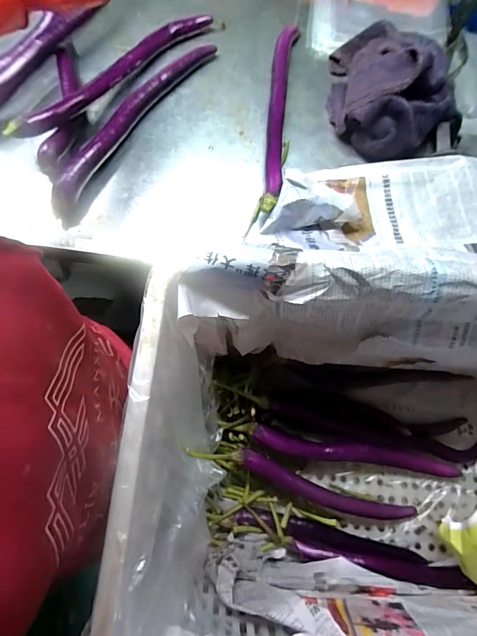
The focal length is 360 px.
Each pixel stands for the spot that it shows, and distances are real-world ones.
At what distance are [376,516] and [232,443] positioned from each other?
0.251 meters

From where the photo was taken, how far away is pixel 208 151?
1.776 ft

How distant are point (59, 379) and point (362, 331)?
337mm

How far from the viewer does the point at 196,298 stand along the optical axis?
0.392 metres

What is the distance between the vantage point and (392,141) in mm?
496

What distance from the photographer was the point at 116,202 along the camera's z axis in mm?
509

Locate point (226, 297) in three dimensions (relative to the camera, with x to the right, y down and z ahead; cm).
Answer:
(-1.4, -2.3, 40.7)

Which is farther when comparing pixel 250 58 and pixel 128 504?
pixel 250 58

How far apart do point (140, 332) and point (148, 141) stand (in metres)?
0.332

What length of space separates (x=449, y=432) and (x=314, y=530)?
277mm

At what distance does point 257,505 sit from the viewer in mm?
575

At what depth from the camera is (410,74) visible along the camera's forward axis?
18.10 inches

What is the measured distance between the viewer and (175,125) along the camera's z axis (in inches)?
21.58

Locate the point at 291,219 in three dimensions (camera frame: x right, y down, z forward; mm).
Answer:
(69, -128, 474)

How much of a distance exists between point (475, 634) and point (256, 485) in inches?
12.21

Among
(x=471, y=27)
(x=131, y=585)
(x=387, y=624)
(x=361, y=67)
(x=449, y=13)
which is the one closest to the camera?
(x=131, y=585)

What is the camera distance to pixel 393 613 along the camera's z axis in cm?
44.6

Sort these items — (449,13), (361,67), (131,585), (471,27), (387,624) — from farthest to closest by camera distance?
(471,27) → (449,13) → (361,67) → (387,624) → (131,585)

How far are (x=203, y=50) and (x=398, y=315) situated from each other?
0.509 meters

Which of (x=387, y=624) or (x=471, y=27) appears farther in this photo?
(x=471, y=27)

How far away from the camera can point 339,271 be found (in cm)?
36.9

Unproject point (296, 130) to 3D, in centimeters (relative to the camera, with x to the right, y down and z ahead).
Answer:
(8.9, -28.4, 54.9)

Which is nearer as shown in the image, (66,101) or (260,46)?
(66,101)
